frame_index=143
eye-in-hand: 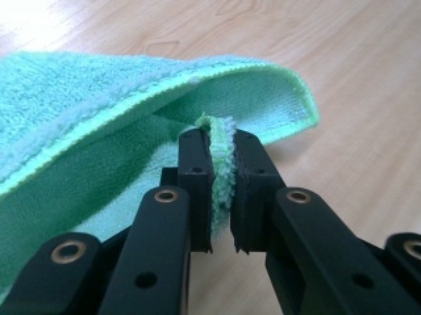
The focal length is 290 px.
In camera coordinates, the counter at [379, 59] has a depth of 19 centimetres.
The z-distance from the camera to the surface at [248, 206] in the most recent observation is 8 centimetres.
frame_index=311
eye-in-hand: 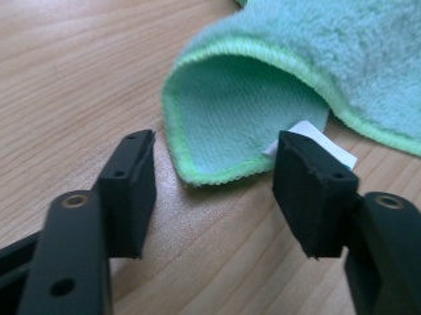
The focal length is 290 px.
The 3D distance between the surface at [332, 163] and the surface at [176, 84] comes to 6 centimetres.
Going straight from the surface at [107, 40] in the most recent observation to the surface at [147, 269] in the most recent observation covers 10 centimetres.
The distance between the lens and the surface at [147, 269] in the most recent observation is 10 centimetres.
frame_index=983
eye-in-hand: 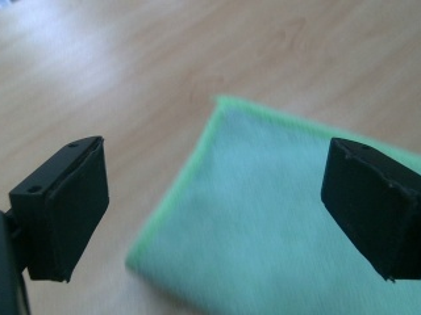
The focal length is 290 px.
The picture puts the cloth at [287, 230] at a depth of 15 centimetres.
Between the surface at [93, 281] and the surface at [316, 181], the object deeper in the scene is the surface at [316, 181].
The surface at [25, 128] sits 19 centimetres from the camera.
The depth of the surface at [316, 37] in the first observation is 20 centimetres.
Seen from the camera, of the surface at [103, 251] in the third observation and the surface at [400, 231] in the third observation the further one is the surface at [103, 251] in the third observation.
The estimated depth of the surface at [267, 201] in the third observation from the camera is 16 centimetres.
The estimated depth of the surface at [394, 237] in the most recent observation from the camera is 7 centimetres.
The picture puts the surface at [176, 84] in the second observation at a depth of 10 centimetres.
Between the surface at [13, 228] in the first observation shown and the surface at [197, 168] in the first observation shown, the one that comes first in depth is the surface at [197, 168] in the first observation shown.
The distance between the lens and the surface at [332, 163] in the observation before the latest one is 8 centimetres.
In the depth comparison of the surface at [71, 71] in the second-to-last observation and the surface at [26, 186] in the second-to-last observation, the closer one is the surface at [26, 186] in the second-to-last observation.
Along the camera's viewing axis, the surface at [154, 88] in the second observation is 13 centimetres out.
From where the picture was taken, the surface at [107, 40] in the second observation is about 13 centimetres away.
